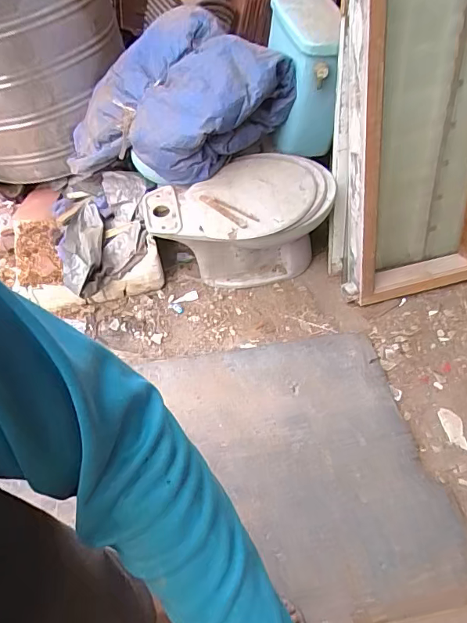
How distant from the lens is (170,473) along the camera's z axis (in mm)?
285

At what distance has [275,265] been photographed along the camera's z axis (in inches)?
66.78

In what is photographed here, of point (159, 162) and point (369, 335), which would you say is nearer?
point (159, 162)

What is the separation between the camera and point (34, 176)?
188.3 cm

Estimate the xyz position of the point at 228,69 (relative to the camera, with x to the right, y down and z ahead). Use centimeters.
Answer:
(-1.4, -72.1, 132.6)

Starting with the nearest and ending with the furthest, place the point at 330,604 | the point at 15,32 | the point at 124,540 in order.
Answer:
the point at 124,540, the point at 330,604, the point at 15,32

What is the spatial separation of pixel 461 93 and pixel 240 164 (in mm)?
738

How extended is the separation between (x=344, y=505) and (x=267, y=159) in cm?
110.0

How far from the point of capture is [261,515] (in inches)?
46.98

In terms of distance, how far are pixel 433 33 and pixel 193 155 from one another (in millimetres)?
798

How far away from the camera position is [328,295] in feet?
5.412

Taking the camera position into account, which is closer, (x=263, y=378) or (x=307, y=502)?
(x=307, y=502)

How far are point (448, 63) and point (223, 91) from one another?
70.8 centimetres

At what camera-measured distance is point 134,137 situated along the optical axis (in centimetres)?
146.8

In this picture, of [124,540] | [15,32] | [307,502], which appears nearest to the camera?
[124,540]

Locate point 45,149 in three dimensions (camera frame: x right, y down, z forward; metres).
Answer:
(-0.776, -0.671, 1.841)

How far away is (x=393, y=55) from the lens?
4.261 feet

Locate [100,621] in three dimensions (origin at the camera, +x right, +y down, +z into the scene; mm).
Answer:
(-121, 282, 406)

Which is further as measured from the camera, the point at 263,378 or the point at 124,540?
the point at 263,378

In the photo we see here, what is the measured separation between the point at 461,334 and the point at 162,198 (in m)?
1.131

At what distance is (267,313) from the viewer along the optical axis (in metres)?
1.630

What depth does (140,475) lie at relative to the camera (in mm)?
276

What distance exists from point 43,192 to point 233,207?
1022 millimetres
